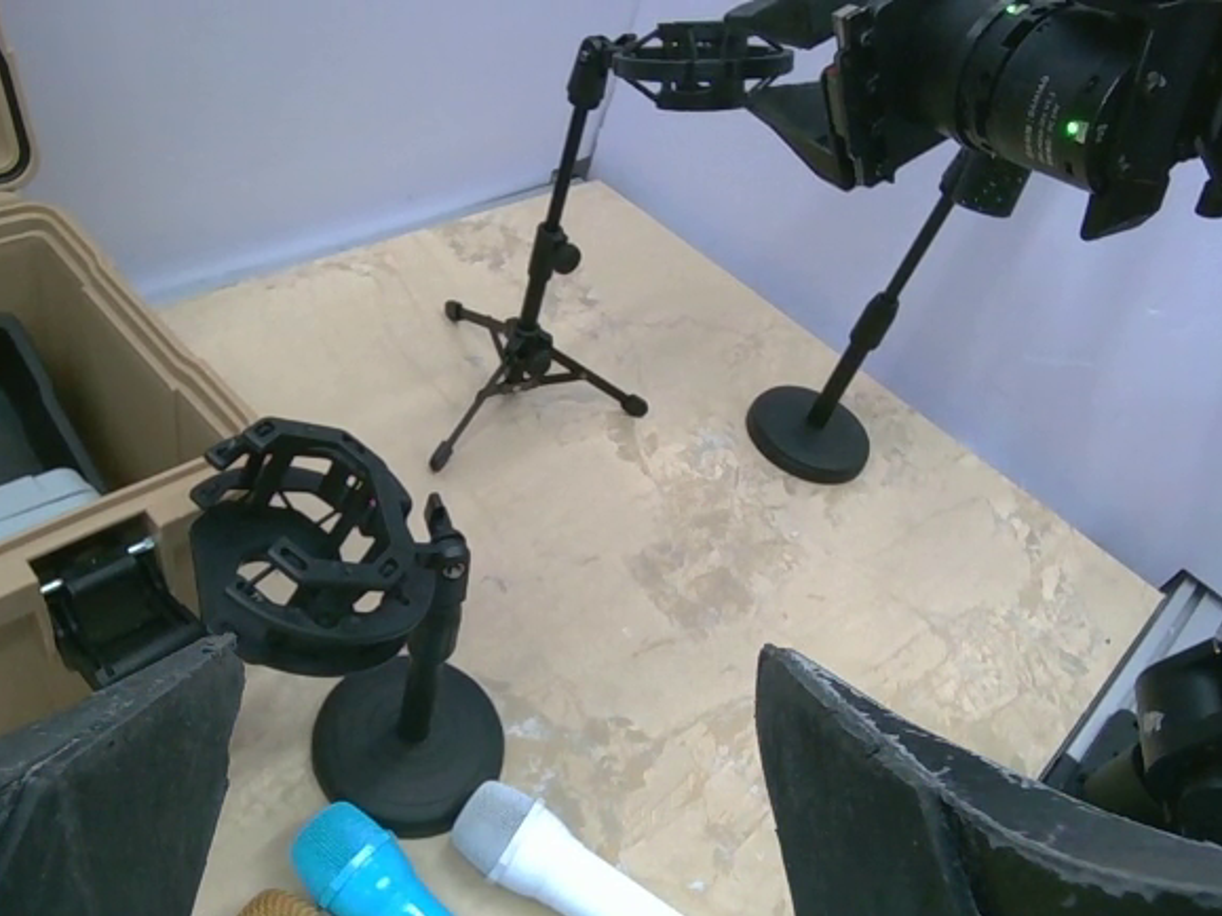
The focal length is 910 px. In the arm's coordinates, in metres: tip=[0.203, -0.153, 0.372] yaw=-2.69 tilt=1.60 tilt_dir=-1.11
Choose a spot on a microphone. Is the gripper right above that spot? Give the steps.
Microphone: pixel (351, 864)
Going straight down, the gripper lands: below the picture
Gap right in the picture ≈ -0.023 m
Gap up in the picture ≈ 0.091 m
Picture right, in the arm's axes = (cos(yaw), sin(yaw)) = (cos(-2.69), sin(-2.69)) = (-0.900, -0.436)
Picture up, in the arm's axes = (-sin(yaw), cos(yaw)) = (0.436, -0.900)
Move = gap right * picture right + gap up * picture up = -0.023 * (-0.900, -0.436) + 0.091 * (0.436, -0.900) = (0.060, -0.072) m
Target = tip + move = (0.203, -0.153) + (0.060, -0.072) = (0.263, -0.225) m
Distance to move = sqrt(0.060^2 + (-0.072)^2) = 0.094 m
Lined up (within 0.02 m)? 0.094 >= 0.02, so no
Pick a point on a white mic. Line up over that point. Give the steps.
White mic: pixel (511, 838)
Going straight down, the gripper lands: below the picture
Gap right in the picture ≈ 0.054 m
Gap up in the picture ≈ 0.111 m
Picture right, in the arm's axes = (cos(yaw), sin(yaw)) = (cos(-2.69), sin(-2.69)) = (-0.900, -0.436)
Picture up, in the arm's axes = (-sin(yaw), cos(yaw)) = (0.436, -0.900)
Move = gap right * picture right + gap up * picture up = 0.054 * (-0.900, -0.436) + 0.111 * (0.436, -0.900) = (0.000, -0.123) m
Target = tip + move = (0.203, -0.153) + (0.000, -0.123) = (0.203, -0.276) m
Distance to move = sqrt(0.000^2 + (-0.123)^2) = 0.123 m
Already lined up (within 0.02 m)? 0.123 >= 0.02, so no
